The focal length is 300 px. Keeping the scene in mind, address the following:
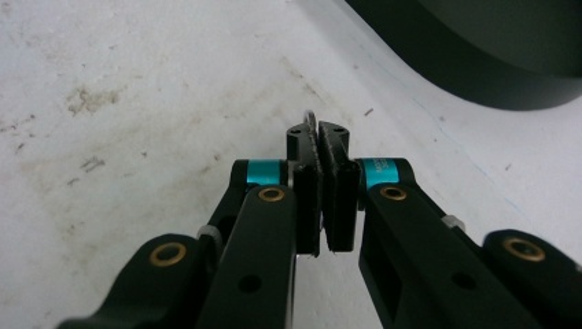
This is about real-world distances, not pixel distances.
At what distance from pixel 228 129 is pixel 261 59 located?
0.041 m

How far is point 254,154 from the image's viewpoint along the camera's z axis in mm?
130

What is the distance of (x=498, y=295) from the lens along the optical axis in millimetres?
48

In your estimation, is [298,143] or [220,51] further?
[220,51]

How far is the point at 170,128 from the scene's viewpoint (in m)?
0.131

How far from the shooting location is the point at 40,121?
12.7 centimetres

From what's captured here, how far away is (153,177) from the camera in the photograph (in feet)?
0.404

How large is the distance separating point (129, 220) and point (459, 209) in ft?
0.453

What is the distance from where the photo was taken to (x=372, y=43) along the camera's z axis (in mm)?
155

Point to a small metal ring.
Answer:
(312, 119)

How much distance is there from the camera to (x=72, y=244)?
0.369 ft

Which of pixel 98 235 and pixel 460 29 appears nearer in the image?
pixel 98 235

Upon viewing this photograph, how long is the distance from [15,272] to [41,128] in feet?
0.189

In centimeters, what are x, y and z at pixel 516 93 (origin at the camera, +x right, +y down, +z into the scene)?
(10.5, -3.3, 13.8)

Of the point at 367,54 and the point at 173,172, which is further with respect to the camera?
the point at 367,54

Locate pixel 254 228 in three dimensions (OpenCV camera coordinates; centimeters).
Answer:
(-0.8, 1.4, 6.4)

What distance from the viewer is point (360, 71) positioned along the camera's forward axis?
0.488 feet

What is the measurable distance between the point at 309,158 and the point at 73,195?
0.097m
